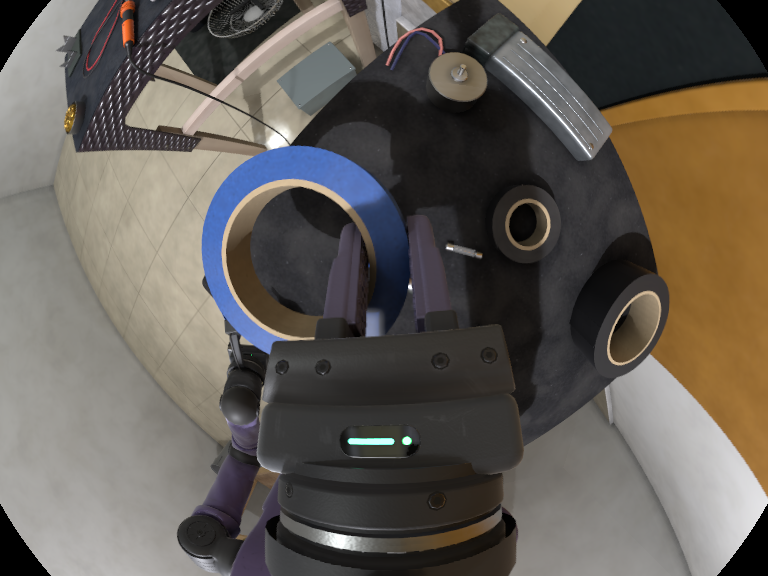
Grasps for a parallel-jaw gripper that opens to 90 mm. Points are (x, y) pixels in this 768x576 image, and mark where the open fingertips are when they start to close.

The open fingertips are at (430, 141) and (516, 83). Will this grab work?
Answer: No

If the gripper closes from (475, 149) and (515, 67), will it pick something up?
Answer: No

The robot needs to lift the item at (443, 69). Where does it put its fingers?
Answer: [[415, 67], [493, 102]]

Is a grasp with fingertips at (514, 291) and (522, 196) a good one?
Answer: No

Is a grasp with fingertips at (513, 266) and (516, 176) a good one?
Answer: Yes

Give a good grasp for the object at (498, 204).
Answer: [[506, 269], [532, 174]]

